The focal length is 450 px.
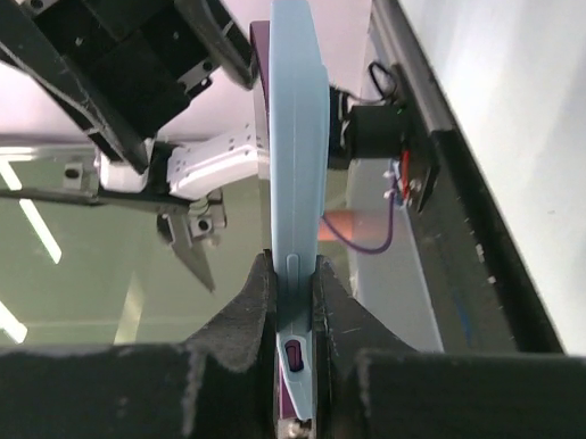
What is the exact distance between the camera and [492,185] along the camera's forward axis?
31.5 centimetres

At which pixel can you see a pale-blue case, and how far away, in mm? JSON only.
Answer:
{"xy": [297, 138], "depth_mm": 102}

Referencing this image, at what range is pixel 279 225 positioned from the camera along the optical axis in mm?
116

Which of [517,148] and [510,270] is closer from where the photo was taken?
[517,148]

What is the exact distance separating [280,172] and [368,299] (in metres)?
0.718

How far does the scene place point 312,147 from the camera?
0.103 metres

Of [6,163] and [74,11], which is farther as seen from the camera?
[6,163]

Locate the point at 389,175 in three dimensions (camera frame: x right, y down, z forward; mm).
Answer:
(129, -59, 590)

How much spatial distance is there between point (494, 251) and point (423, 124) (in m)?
0.167

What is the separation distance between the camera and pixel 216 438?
0.137 feet

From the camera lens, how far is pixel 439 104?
428 millimetres

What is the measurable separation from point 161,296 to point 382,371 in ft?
5.400

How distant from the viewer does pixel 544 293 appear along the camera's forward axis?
25.3 cm

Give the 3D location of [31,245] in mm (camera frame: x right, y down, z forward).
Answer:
(-802, 78, 1372)

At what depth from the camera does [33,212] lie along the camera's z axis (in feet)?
4.129

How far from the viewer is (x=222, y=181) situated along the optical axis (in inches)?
22.57

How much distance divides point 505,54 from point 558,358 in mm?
306

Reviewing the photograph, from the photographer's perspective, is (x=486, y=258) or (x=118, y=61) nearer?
(x=118, y=61)
